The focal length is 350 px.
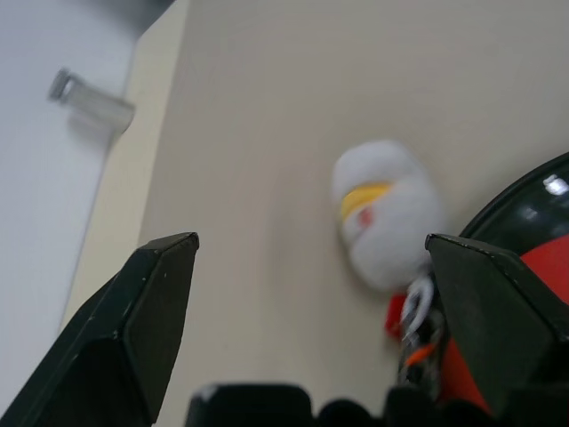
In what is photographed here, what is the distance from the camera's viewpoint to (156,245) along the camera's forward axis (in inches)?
3.24

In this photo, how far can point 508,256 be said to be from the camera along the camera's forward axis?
7.7 centimetres

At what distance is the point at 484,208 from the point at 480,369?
95 mm

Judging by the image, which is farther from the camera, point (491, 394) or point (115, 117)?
point (115, 117)

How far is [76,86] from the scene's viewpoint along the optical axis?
1.952 ft

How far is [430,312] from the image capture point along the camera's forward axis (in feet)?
0.473

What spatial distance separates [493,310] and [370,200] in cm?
10.7

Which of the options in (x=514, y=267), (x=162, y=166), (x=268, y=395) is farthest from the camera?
(x=162, y=166)

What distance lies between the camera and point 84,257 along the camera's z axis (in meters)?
0.597

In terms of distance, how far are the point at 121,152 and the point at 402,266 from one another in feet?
2.032

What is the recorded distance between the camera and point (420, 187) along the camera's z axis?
0.172m

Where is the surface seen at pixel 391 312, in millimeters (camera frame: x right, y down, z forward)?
(50, 46, 165)

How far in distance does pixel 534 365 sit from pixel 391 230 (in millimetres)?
106

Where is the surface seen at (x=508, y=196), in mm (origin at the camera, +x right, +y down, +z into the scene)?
(95, -8, 149)

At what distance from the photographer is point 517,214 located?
0.477ft

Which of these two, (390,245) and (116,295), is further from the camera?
(390,245)

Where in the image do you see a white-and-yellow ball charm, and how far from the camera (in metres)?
[387, 223], 0.168 metres

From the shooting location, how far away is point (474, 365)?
0.264 ft
